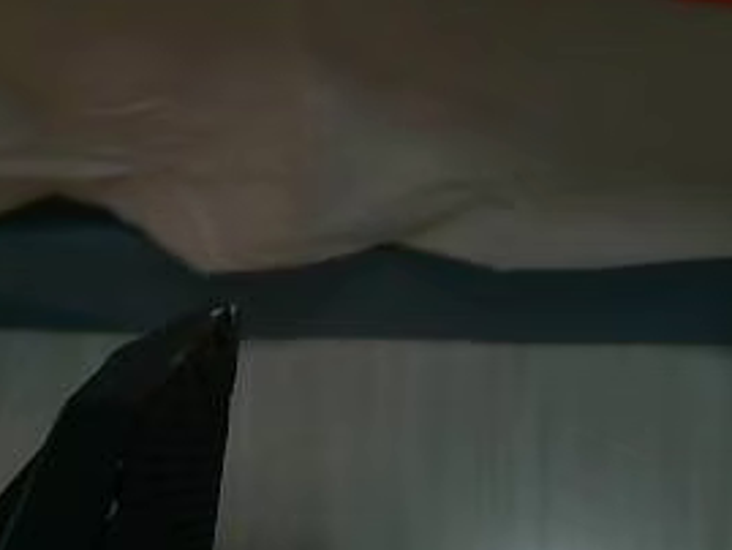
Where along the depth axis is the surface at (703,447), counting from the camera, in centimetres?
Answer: 74.2 centimeters
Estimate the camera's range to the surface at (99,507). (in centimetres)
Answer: 8.0 centimeters
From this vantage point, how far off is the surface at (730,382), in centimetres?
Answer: 75.4 centimeters
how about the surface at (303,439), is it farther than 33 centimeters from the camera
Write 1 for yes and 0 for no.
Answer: 1
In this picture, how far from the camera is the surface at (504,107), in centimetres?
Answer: 42.9 centimeters
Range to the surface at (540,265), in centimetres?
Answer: 55.6 centimeters
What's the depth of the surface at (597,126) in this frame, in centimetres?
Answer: 43.9 centimeters
